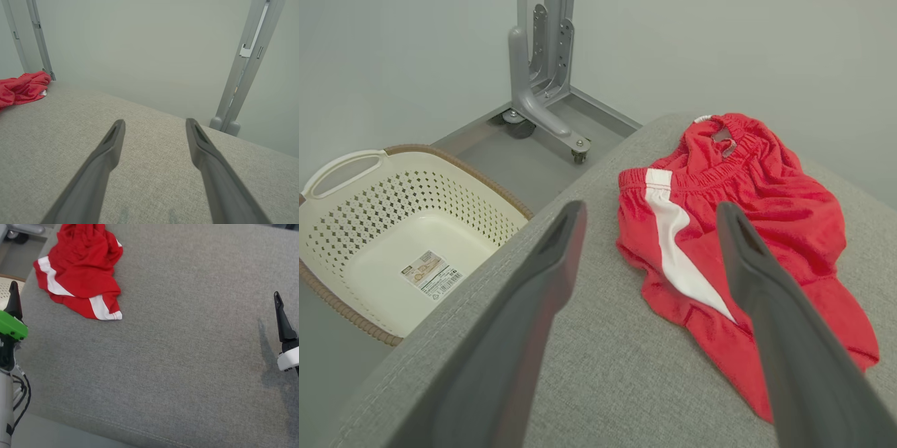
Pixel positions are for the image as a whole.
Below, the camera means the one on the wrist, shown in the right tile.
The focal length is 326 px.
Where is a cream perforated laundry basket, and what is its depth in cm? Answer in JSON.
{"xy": [391, 232], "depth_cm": 53.7}
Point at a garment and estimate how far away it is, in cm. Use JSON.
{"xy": [793, 224], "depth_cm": 23.8}
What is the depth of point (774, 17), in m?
0.55
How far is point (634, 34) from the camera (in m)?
0.69
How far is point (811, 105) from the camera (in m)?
0.60
